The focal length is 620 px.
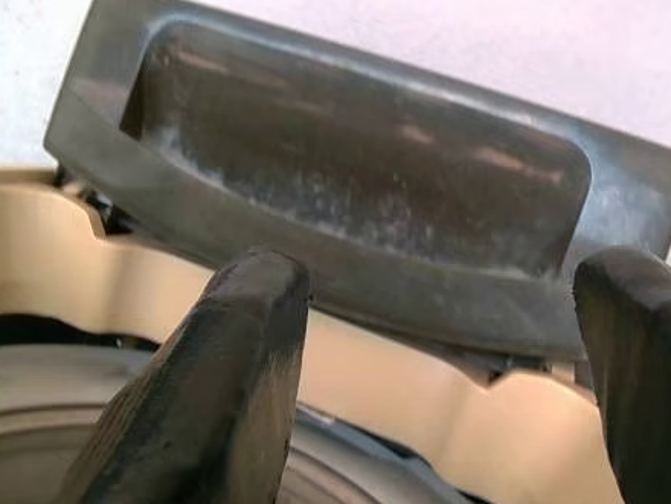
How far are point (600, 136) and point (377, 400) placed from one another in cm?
22.8

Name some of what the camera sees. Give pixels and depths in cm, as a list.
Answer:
- dark lid [363, 202]: 41.1 cm

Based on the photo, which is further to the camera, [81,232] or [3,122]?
[3,122]

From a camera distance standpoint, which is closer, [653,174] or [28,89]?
[653,174]

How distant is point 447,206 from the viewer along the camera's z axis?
1.300 feet

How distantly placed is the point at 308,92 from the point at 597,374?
1.170 ft

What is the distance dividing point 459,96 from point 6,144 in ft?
1.69

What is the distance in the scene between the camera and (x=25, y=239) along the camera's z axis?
455 mm

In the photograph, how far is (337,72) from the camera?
0.41 meters

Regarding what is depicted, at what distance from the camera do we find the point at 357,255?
0.41 m

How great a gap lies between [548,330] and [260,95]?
0.818ft

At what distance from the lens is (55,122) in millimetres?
470

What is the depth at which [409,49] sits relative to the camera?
2.032 ft

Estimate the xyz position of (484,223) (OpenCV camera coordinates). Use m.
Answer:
(0.096, -0.018, 0.390)

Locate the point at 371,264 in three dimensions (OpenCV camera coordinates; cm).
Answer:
(2.4, 0.8, 41.0)

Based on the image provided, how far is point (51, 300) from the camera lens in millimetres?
470

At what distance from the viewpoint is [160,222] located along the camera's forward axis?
454 mm

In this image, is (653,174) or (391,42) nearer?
(653,174)
